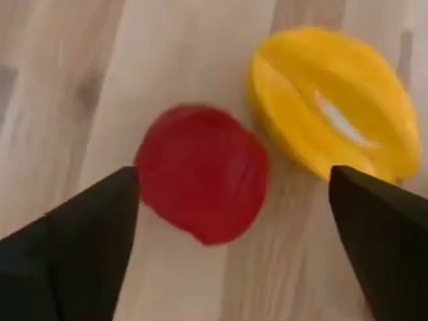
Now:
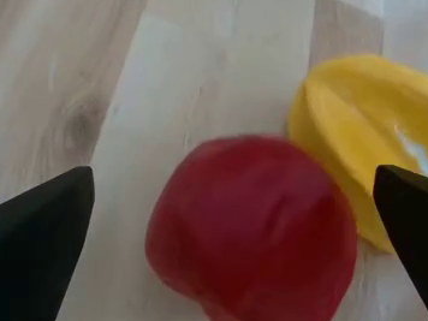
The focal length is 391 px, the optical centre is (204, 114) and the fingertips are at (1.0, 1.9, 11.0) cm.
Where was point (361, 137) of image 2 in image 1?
[289, 103]
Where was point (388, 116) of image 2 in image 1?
[313, 86]
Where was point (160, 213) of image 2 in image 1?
[135, 164]
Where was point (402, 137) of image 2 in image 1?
[321, 103]
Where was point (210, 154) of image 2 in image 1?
[171, 121]
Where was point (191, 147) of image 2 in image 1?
[160, 111]
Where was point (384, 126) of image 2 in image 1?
[308, 94]
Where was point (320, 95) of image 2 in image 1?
[261, 68]
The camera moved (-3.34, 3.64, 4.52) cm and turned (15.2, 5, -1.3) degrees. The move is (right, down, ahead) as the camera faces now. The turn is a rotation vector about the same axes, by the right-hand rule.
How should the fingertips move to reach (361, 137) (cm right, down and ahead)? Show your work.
Match in image 1: (289, 103)
Lens distortion: small
Without the rotation = (289, 103) rotated by (-15.2, -5, 1.3) degrees = (255, 210)
Disparity in x = 255 − 361 = -106 px
Pixels from centre = 255 − 204 = 51 px
Depth = (focal length × move right − pixels from centre × move ahead) / disparity = (391 × (-3.34) − 51 × 4.52) / (-106) = (-1305.94 − 230.52) / (-106) = -1536.46 / (-106) = 14.5 cm
Right of the camera = (x − centre x) × depth / focal length = (361 − 204) × 14.5 / 391 = 5.8 cm
Down from the camera = (y − centre y) × depth / focal length = (137 − 114) × 14.5 / 391 = 0.9 cm
Offset = (right, down, depth) − fingertips = (5.8, 0.9, 14.5) − (1.0, 1.9, 11.0) = (4.8, -1.0, 3.5) cm
Between the fingers? no
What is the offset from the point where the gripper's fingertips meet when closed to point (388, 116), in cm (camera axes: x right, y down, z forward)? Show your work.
Match in image 1: (313, 86)
Lens distortion: small
Without the rotation = (313, 86) rotated by (-15.2, -5, 1.3) degrees = (278, 192)
Disparity in x = 278 − 388 = -110 px
Pixels from centre = 278 − 204 = 74 px
Depth = (focal length × move right − pixels from centre × move ahead) / disparity = (391 × (-3.34) − 74 × 4.52) / (-110) = (-1305.94 − 334.48) / (-110) = -1640.42 / (-110) = 14.9 cm
Right of the camera = (x − centre x) × depth / focal length = (388 − 204) × 14.9 / 391 = 7.0 cm
Down from the camera = (y − centre y) × depth / focal length = (116 − 114) × 14.9 / 391 = 0.1 cm
Offset = (right, down, depth) − fingertips = (7.0, 0.1, 14.9) − (1.0, 1.9, 11.0) = (6.0, -1.8, 3.9) cm
Between the fingers? no
